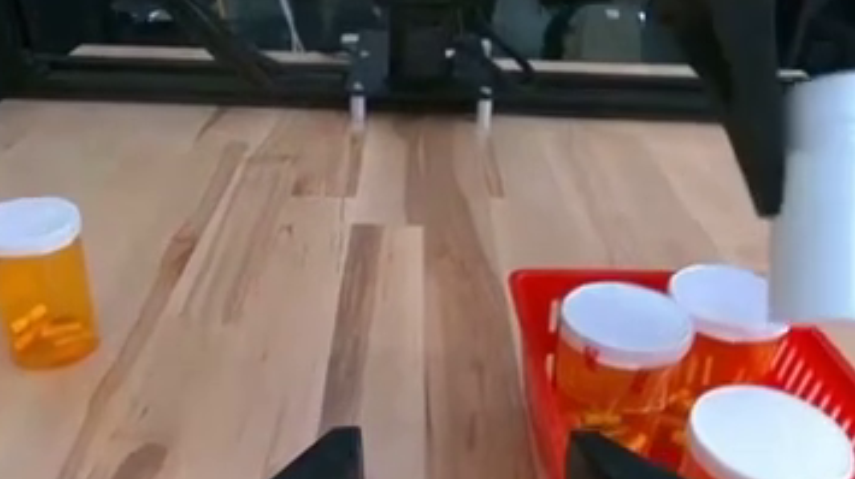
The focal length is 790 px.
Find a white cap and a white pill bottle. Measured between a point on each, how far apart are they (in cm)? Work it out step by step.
White cap: at (769, 444), depth ≈ 22.1 cm
White pill bottle: at (846, 265), depth ≈ 21.3 cm
Offset in the image plane ≈ 5.3 cm
Depth offset = 22.1 - 21.3 = 0.8 cm
Total distance = √(offset in the image plane² + depth offset²) = √(5.3² + 0.8²) = 5.4 cm
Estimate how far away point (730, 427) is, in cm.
22.7
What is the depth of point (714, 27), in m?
0.222
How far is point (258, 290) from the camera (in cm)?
41.6
